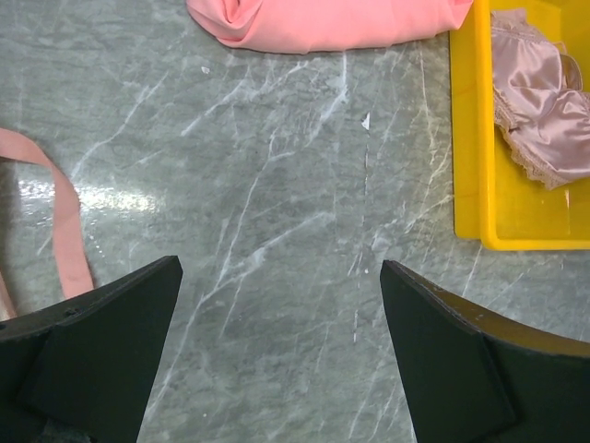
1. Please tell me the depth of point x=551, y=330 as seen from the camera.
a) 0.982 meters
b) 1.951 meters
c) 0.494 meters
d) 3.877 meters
c
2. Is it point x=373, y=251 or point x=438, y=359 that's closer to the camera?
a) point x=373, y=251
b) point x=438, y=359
b
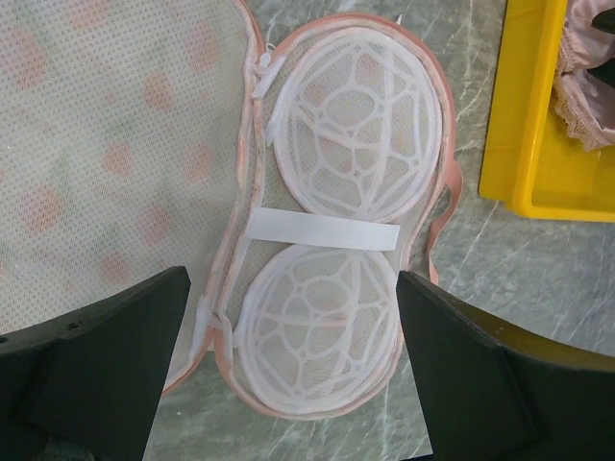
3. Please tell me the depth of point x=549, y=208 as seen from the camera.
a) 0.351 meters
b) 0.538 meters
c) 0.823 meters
a
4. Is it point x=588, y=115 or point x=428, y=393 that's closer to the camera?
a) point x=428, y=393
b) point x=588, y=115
a
